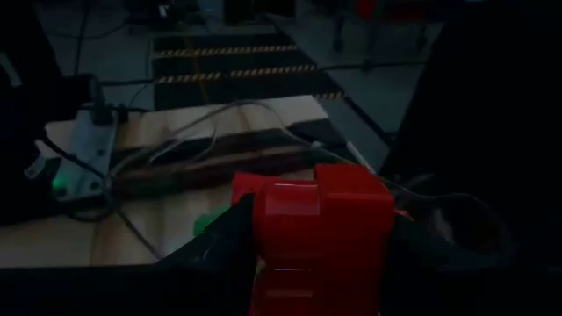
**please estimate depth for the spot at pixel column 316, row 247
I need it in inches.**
Approximately 3.3 in.

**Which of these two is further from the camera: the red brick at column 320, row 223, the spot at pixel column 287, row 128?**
The spot at pixel column 287, row 128 lies farther out.

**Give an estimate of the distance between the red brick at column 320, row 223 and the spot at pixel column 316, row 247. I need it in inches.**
It comes to 0.3 in.

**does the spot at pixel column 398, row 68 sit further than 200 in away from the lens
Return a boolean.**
False

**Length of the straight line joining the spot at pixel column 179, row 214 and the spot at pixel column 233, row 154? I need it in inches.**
About 4.3 in apart.

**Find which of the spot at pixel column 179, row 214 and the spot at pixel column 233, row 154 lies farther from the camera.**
That's the spot at pixel column 233, row 154.

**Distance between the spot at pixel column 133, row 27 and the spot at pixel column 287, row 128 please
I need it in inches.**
Around 128.3 in.

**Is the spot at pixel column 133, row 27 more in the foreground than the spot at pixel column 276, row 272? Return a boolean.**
False

